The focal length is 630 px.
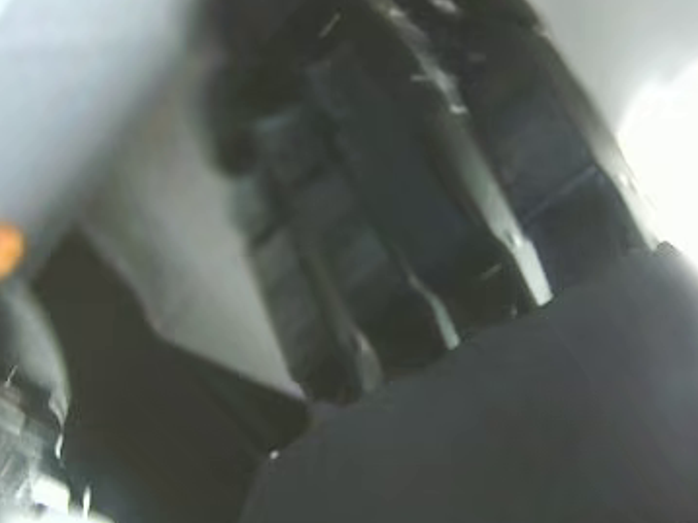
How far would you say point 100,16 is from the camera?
30.5 centimetres

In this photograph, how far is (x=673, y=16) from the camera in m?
0.41

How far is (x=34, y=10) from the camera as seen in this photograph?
263mm

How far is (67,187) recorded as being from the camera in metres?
0.45

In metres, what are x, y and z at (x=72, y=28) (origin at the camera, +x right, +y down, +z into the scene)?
(-0.125, -0.107, 0.295)

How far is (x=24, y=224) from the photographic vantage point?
442mm

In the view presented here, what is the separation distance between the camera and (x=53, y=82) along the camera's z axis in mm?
321

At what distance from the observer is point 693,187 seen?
456mm

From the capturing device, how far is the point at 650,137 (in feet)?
1.46

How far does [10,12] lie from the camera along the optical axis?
0.25 meters
